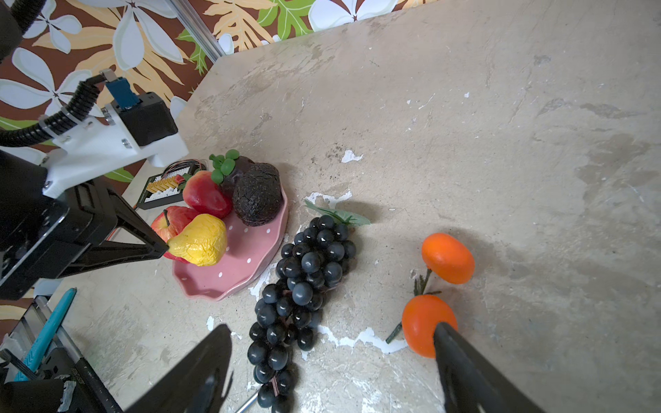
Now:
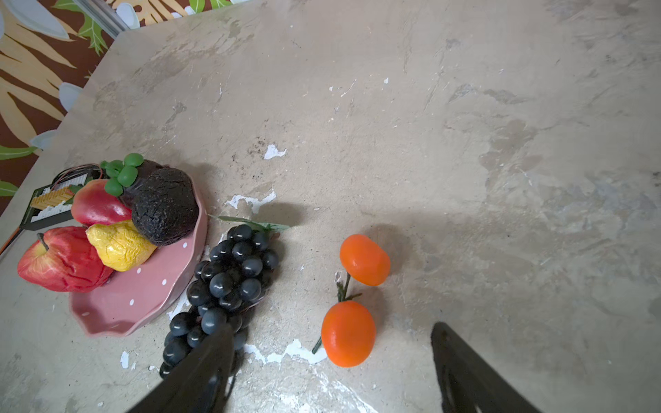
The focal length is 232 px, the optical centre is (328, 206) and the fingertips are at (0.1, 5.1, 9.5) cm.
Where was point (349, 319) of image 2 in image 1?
[432, 312]
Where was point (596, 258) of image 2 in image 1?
out of view
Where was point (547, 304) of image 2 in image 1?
out of view
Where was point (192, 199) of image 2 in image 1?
[279, 191]
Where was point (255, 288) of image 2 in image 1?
[338, 271]
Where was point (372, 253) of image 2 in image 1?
[458, 252]
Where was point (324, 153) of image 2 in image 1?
[401, 159]
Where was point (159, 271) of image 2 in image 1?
[245, 251]
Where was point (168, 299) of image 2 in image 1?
[253, 276]
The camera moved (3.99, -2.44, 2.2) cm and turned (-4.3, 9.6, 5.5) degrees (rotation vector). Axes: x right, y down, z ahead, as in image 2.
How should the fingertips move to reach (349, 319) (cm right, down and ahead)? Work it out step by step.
In image 1: (432, 312)
Lens distortion: small
Without the rotation = (432, 312) rotated by (4.3, -9.6, -5.5) degrees = (394, 278)
Disparity in x = 394 - 349 = 45 px
Pixels from centre = 394 - 328 = 66 px
Depth = (focal length * move right - pixels from centre * move ahead) / disparity = (232 * 3.99 - 66 * 2.2) / 45 = (925.68 - 145.2) / 45 = 780.48 / 45 = 17.3 cm
Right of the camera ~ 1.6 cm
Down from the camera ~ 7.9 cm
Offset = (right, down, depth) - fingertips = (1.6, 7.9, 17.3) - (0.1, 5.1, 9.5) = (1.5, 2.8, 7.8) cm
Between the fingers? no
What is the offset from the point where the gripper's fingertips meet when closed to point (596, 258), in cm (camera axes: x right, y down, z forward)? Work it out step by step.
In image 1: out of view, so can't triangulate
Depth ~ 17.1 cm
Right of the camera ~ 19.8 cm
Down from the camera ~ 3.6 cm
Offset = (right, down, depth) - fingertips = (19.8, 3.6, 17.1) - (0.1, 5.1, 9.5) = (19.7, -1.5, 7.6) cm
Between the fingers? no
